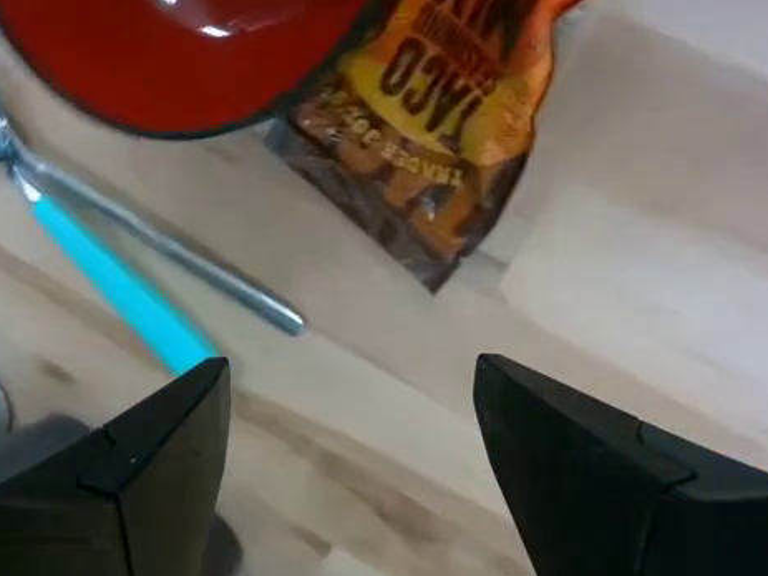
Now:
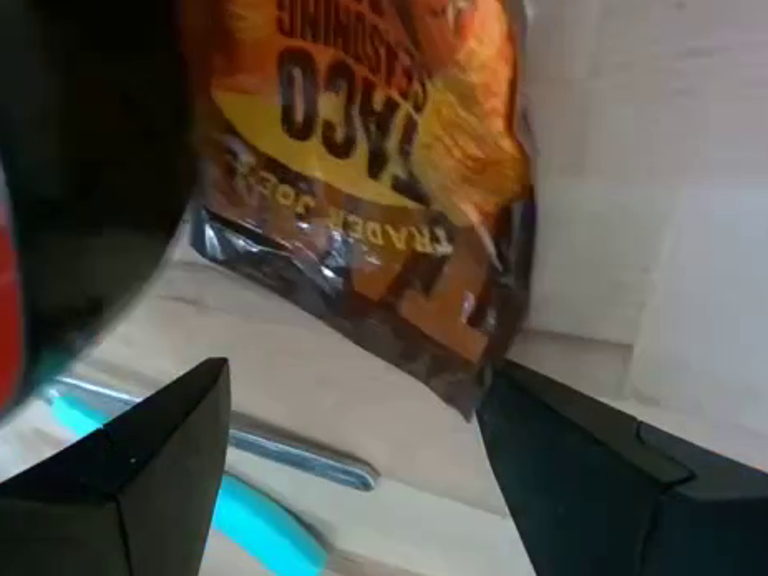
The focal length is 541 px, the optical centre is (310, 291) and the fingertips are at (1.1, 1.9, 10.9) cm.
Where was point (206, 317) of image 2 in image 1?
[231, 171]
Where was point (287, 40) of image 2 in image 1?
[414, 33]
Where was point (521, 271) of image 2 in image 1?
[498, 206]
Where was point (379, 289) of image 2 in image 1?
[399, 201]
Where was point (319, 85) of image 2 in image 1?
[418, 66]
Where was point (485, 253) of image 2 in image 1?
[480, 189]
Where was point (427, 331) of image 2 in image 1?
[425, 235]
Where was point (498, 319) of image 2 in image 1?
[473, 234]
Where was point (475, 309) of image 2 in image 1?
[459, 225]
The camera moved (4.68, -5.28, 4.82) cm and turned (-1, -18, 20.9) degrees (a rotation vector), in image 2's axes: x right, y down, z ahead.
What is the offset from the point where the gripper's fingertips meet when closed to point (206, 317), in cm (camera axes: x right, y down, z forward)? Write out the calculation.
Same point in image 1: (231, 171)
Lens distortion: small
Without the rotation = (231, 171) rotated by (1, 18, -20.9) degrees = (359, 167)
Shift in x = 359 - 206 = 153 px
Pixels from centre = 359 - 310 = 49 px
Depth = (focal length · move right - pixels from centre · move ahead) / shift = (541 · 4.68 - 49 · 4.82) / 153 = (2531.88 - 236.18) / 153 = 2295.7 / 153 = 15.0 cm
Right of the camera = (x - centre x) · depth / focal length = (206 - 310) · 15.0 / 541 = -2.9 cm
Down from the camera = (y - centre y) · depth / focal length = (317 - 291) · 15.0 / 541 = 0.7 cm
From the fingertips = (right, down, depth) - fingertips = (-2.9, 0.7, 15.0) - (1.1, 1.9, 10.9) = (-4.0, -1.2, 4.1) cm
Would the fingertips close on that exact spot? no
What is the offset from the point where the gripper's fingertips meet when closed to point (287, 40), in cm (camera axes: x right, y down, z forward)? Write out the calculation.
Same point in image 1: (414, 33)
Lens distortion: small
Without the rotation = (414, 33) rotated by (1, 18, -20.9) degrees = (489, -57)
Shift in x = 489 - 287 = 202 px
Pixels from centre = 489 - 310 = 179 px
Depth = (focal length · move right - pixels from centre · move ahead) / shift = (541 · 4.68 - 179 · 4.82) / 202 = (2531.88 - 862.78) / 202 = 1669.1 / 202 = 8.3 cm
Right of the camera = (x - centre x) · depth / focal length = (287 - 310) · 8.3 / 541 = -0.4 cm
Down from the camera = (y - centre y) · depth / focal length = (40 - 291) · 8.3 / 541 = -3.9 cm
From the fingertips = (right, down, depth) - fingertips = (-0.4, -3.9, 8.3) - (1.1, 1.9, 10.9) = (-1.5, -5.8, -2.6) cm
Would the fingertips close on that exact spot? no
